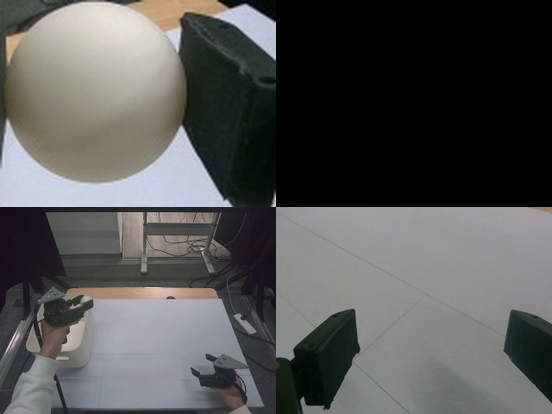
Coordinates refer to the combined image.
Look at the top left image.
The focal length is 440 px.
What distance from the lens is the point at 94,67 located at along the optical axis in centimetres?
10.0

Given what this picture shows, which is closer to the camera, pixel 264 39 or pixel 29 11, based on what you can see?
pixel 264 39

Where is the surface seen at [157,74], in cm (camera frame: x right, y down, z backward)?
(0.4, -0.7, -10.6)

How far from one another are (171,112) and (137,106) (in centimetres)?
1.1

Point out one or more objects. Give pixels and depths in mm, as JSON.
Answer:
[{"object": "ball", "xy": [96, 90], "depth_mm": 99}]

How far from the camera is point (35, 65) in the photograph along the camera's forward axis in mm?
101

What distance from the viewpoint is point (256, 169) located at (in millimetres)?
93

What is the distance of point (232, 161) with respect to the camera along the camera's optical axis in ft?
0.30

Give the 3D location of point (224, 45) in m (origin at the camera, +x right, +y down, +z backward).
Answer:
(0.018, -0.012, -0.098)

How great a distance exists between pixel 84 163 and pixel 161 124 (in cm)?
2.0

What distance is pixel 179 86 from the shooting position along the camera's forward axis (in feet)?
0.36

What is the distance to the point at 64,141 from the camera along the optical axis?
100mm

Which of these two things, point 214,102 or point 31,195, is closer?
point 214,102

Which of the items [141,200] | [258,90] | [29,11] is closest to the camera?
[258,90]

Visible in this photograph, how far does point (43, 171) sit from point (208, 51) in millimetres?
312

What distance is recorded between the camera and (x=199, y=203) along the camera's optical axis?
0.41 meters

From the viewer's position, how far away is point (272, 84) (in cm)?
8.5
